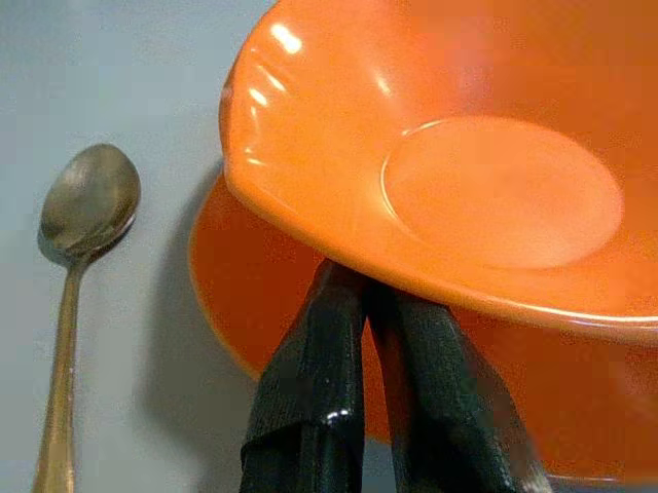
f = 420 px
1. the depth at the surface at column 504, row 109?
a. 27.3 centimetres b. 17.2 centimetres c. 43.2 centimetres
b
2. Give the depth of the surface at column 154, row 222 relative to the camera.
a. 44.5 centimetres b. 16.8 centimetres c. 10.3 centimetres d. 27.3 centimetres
b
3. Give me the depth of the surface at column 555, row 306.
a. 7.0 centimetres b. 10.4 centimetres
a
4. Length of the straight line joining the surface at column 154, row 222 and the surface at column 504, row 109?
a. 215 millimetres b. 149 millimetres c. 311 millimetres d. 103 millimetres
b
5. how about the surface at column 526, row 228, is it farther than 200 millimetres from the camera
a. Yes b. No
b
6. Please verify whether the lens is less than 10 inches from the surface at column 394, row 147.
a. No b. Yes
b
